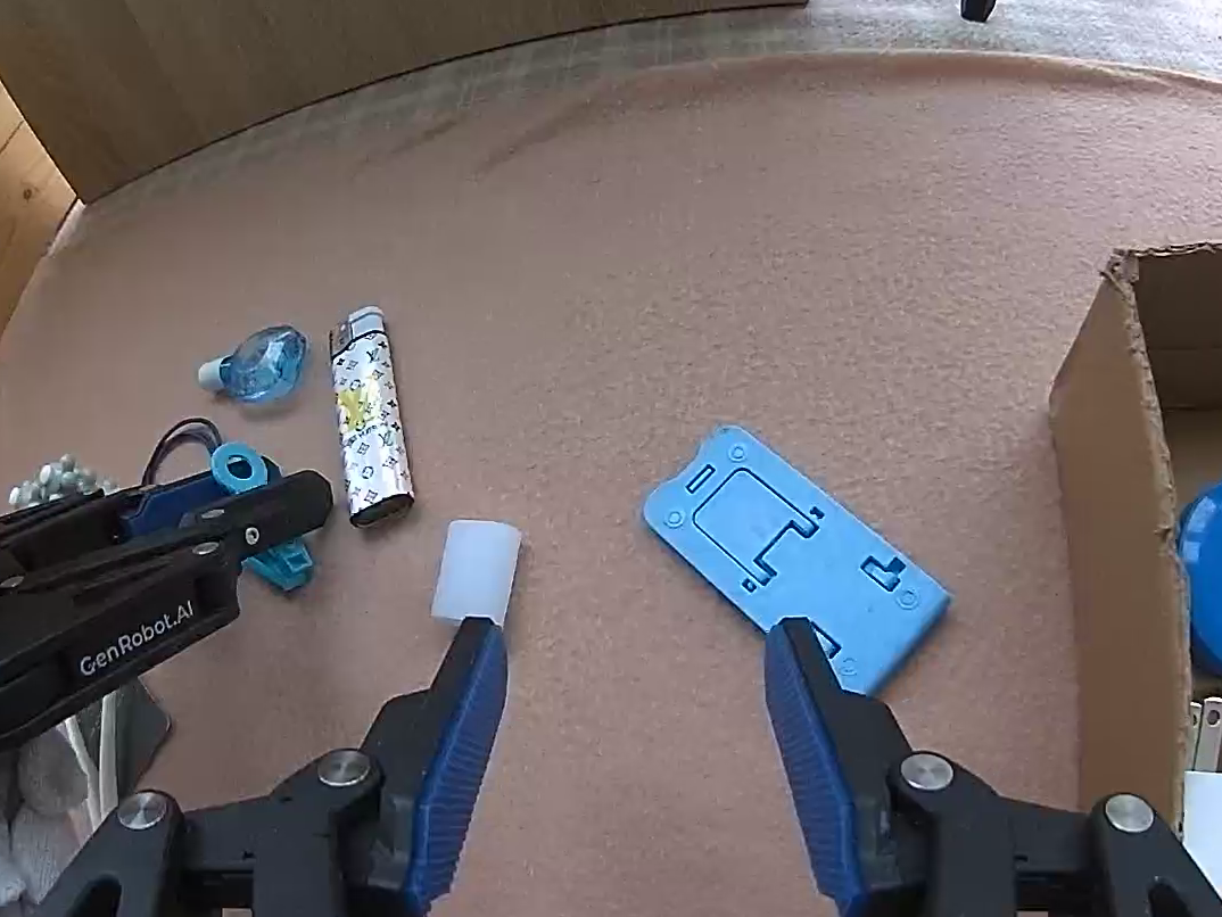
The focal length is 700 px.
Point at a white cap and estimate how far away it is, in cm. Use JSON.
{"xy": [475, 569], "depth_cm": 17.6}
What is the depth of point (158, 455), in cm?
24.4
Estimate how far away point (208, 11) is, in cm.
28.1
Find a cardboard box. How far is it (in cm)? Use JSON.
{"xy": [1113, 462], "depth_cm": 11.6}
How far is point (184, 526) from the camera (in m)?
0.142
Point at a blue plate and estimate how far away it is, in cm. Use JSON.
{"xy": [789, 554], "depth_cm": 16.2}
